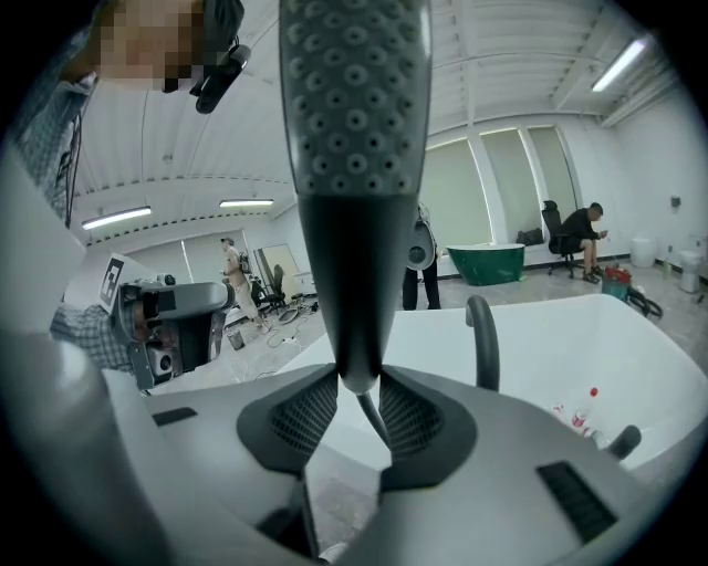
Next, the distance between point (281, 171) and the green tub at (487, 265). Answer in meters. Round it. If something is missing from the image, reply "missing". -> 4.1 m
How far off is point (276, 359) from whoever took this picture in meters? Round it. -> 1.9 m
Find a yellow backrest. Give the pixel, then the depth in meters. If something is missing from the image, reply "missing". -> missing
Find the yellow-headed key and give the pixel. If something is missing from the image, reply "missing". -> missing
